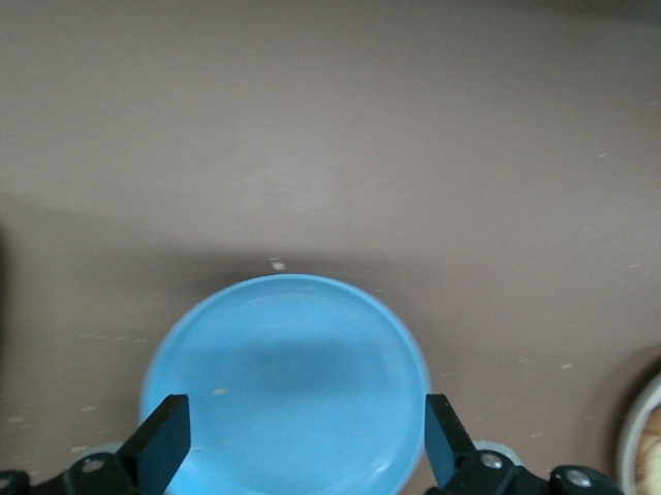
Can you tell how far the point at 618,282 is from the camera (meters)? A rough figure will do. Roughly 0.33 meters from the viewpoint.
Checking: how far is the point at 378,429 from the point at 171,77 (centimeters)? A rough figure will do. Roughly 30 centimeters in a straight line.
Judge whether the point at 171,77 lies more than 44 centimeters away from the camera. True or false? False
